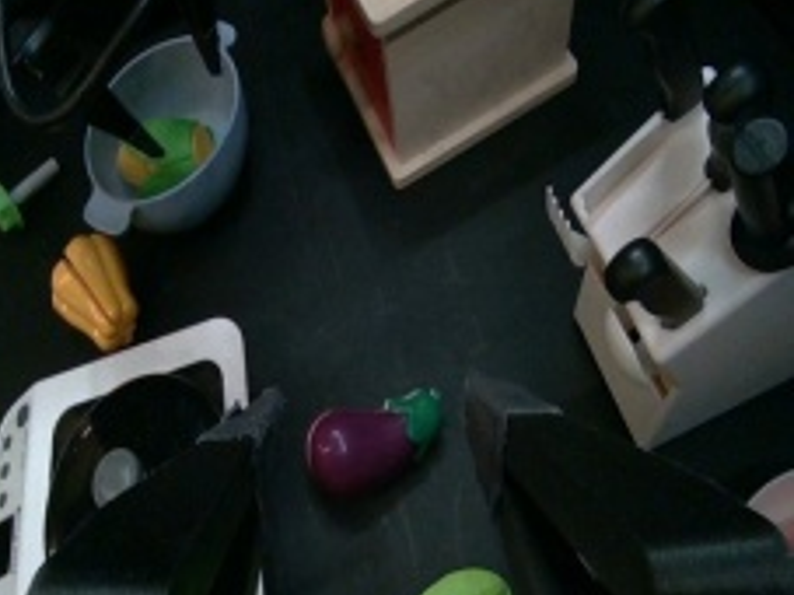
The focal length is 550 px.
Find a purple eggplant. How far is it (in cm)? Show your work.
Pixel: (351, 453)
Endpoints: (310, 461), (436, 431)
Size in pixels = √((436 − 310)² + (461 − 431)²) = 130 px
Physical size ≈ 7.6 cm
Distance = focal length × physical size ÷ size in pixels = 550 × 7.6 ÷ 130 = 32.2 cm
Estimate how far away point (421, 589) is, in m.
0.306
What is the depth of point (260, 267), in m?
0.421
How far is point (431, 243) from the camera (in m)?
0.400
